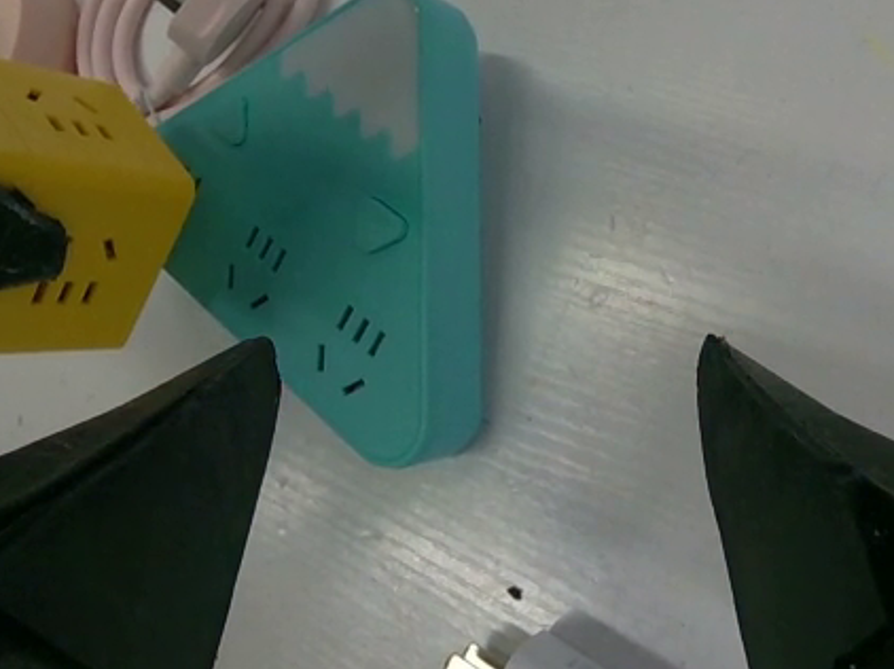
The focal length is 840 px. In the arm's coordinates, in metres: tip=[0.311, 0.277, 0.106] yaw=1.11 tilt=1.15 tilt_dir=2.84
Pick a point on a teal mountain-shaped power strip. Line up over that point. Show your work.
Teal mountain-shaped power strip: at (329, 242)
Going straight down, the gripper lands at: (614, 401)
Error right in the image ≈ -0.071 m
Error up in the image ≈ 0.043 m
Image right, in the arm's axes = (cos(yaw), sin(yaw)) = (cos(1.11), sin(1.11)) = (0.445, 0.896)
Image up, in the arm's axes = (-sin(yaw), cos(yaw)) = (-0.896, 0.445)
Move = error right × image right + error up × image up = -0.071 × (0.445, 0.896) + 0.043 × (-0.896, 0.445) = (-0.070, -0.044) m
Goal = tip + move = (0.311, 0.277) + (-0.070, -0.044) = (0.241, 0.233) m
Length of the move = √((-0.070)² + (-0.044)²) = 0.083 m
Lined up before moving (within 0.02 m)? 0.083 ≥ 0.02, so no
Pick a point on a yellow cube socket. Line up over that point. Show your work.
Yellow cube socket: at (56, 136)
Going straight down, the gripper lands at: (614, 401)
Error right in the image ≈ -0.113 m
Error up in the image ≈ 0.059 m
Image right, in the arm's axes = (cos(yaw), sin(yaw)) = (cos(1.11), sin(1.11)) = (0.445, 0.896)
Image up, in the arm's axes = (-sin(yaw), cos(yaw)) = (-0.896, 0.445)
Move = error right × image right + error up × image up = -0.113 × (0.445, 0.896) + 0.059 × (-0.896, 0.445) = (-0.103, -0.075) m
Goal = tip + move = (0.311, 0.277) + (-0.103, -0.075) = (0.208, 0.202) m
Length of the move = √((-0.103)² + (-0.075)²) = 0.127 m
Lined up before moving (within 0.02 m)? 0.127 ≥ 0.02, so no
